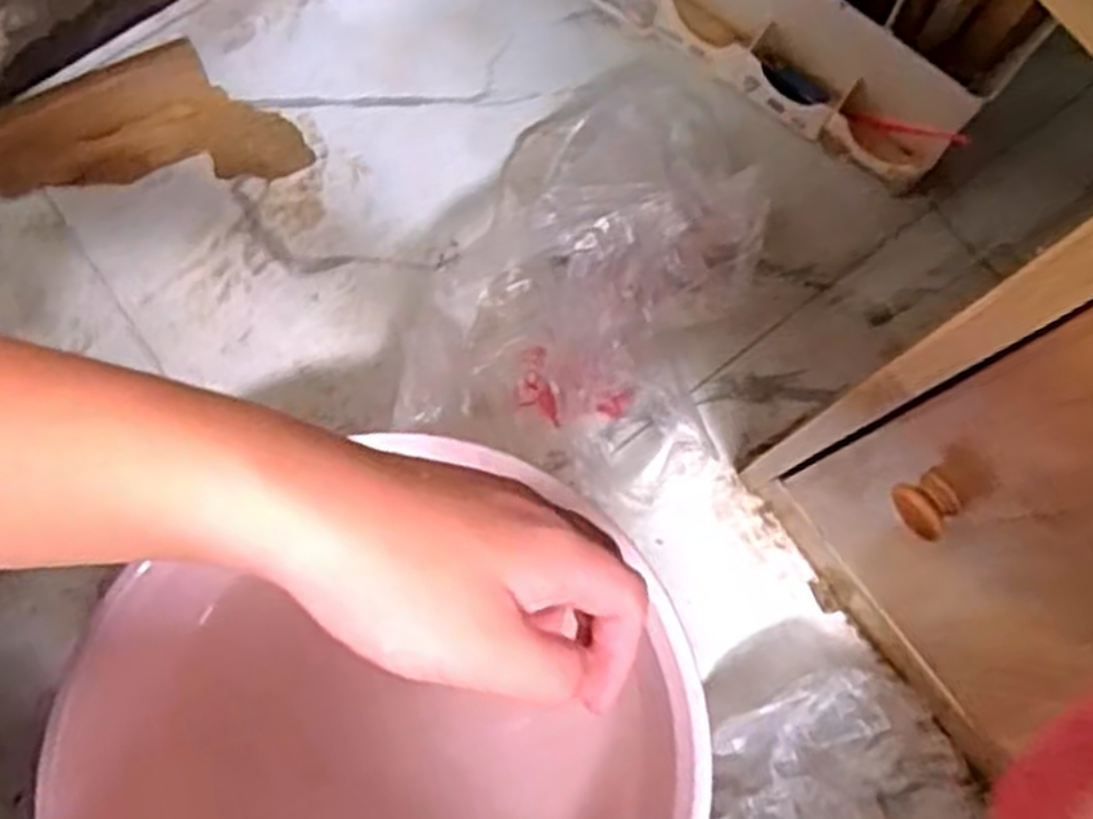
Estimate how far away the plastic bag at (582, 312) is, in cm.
73.1
